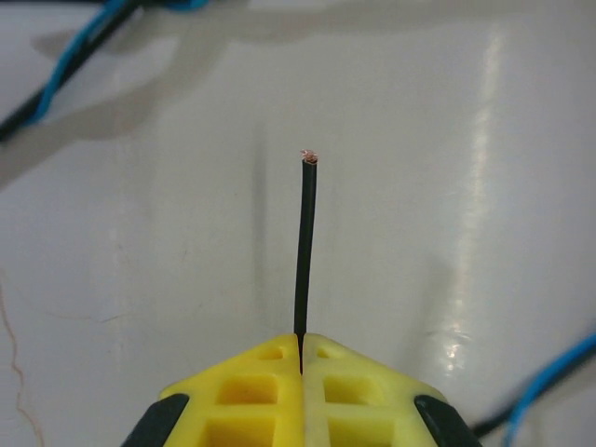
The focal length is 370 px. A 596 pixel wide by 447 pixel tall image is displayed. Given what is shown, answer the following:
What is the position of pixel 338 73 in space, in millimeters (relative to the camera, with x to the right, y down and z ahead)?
(12, -41, 99)

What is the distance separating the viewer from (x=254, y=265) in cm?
10.6

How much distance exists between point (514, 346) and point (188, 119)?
4.73 inches

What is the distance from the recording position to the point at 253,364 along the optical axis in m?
0.075

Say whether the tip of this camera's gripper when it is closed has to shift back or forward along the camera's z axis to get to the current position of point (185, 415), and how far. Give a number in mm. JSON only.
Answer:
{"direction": "back", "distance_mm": 36}

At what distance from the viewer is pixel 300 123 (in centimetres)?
10.1

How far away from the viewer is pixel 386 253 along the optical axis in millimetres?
108

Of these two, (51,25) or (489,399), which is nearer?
(51,25)

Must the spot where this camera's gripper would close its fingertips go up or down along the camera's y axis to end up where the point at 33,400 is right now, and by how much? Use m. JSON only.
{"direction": "down", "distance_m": 0.020}

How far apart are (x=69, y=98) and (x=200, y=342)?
7.7cm

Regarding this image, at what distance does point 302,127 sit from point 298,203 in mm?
21

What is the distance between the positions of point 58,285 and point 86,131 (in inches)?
1.75

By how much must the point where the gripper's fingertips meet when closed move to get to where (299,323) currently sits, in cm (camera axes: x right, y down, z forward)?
(0.0, -0.4, 1.4)

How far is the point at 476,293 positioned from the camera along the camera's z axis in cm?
11.1

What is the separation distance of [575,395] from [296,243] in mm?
105

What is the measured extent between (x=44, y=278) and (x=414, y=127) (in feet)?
0.373

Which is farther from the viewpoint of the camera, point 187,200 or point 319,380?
point 187,200

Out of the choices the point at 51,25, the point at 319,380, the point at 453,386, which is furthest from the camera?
the point at 453,386

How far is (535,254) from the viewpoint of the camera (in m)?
0.110

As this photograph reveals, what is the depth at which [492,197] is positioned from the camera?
0.107 metres

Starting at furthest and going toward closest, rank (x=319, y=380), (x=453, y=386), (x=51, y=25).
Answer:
(x=453, y=386) → (x=51, y=25) → (x=319, y=380)

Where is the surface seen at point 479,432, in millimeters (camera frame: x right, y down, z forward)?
(60, 68, 119)

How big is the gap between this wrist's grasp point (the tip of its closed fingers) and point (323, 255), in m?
0.028

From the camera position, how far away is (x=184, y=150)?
0.329 feet

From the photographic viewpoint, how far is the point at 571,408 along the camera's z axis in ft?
0.391

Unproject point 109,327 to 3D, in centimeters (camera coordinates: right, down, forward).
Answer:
(-5.5, 3.1, 10.7)
